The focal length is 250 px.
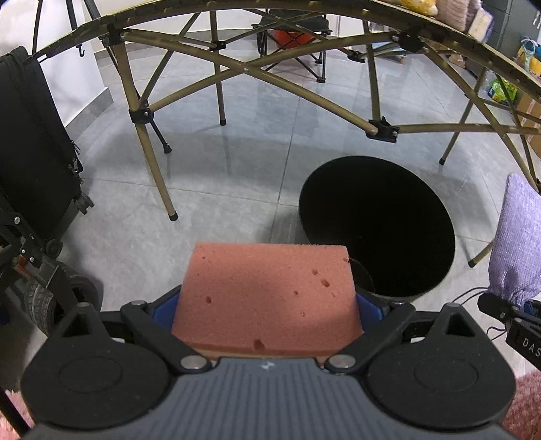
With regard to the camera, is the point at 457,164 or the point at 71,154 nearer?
the point at 71,154

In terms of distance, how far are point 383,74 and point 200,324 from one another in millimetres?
1646

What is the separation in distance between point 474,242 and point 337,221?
0.512m

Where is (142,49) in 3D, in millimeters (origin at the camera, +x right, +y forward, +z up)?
(-1122, 1655, 1507)

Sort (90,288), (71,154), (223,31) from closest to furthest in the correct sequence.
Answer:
(90,288) < (71,154) < (223,31)

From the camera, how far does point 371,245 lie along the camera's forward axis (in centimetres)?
45.9

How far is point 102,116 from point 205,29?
1.158m

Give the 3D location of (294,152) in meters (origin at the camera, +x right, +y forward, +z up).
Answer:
(0.074, 0.758, 0.208)

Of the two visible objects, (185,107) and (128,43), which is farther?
(128,43)

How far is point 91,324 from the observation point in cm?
6.8

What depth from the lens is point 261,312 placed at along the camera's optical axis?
4.56 inches

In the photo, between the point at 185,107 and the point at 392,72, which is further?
the point at 392,72

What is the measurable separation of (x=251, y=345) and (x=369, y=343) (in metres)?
0.056

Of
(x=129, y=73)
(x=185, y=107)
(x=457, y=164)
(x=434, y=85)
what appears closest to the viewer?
(x=129, y=73)

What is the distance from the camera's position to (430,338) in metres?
0.063

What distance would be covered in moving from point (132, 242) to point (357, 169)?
0.533 m

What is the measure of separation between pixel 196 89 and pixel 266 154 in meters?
0.435

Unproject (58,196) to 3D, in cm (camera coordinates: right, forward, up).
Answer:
(-55.7, 49.5, 6.6)

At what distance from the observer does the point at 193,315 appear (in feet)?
0.369

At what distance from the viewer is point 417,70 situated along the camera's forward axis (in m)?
1.435

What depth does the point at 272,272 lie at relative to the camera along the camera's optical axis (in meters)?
0.134

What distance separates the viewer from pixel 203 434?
0.034 meters

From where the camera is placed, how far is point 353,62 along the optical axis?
1.323 metres
